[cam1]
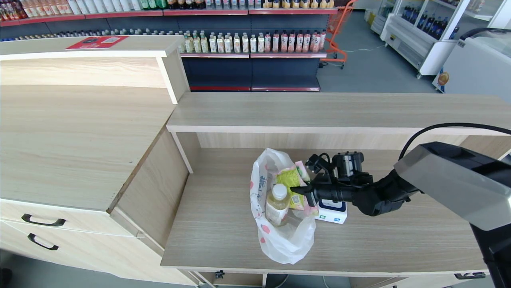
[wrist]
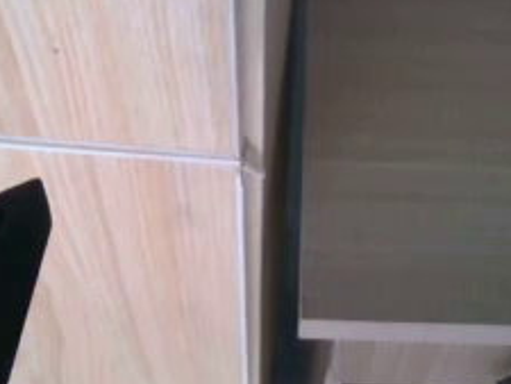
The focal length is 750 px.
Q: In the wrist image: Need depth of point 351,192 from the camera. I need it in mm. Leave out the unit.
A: 546
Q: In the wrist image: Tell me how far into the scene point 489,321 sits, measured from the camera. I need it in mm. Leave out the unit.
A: 484
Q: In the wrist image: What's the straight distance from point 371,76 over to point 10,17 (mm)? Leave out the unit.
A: 336
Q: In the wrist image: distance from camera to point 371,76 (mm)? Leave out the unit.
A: 617
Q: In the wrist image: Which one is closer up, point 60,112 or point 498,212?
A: point 60,112
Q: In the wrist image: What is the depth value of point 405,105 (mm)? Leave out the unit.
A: 598
